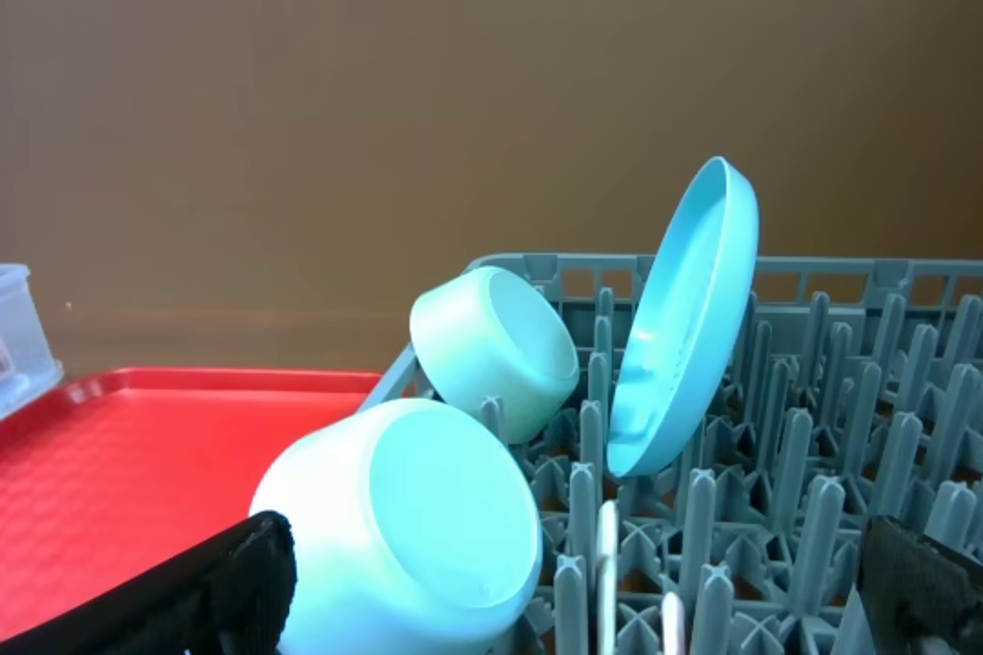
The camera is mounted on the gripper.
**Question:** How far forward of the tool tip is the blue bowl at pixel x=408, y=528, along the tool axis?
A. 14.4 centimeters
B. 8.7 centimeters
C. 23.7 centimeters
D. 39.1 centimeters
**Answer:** B.

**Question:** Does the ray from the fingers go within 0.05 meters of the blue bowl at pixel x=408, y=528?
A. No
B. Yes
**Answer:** A.

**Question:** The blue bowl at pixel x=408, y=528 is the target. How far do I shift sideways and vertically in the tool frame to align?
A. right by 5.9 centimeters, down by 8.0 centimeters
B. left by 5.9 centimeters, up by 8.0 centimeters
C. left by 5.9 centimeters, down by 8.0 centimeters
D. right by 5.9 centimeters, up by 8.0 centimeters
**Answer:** C.

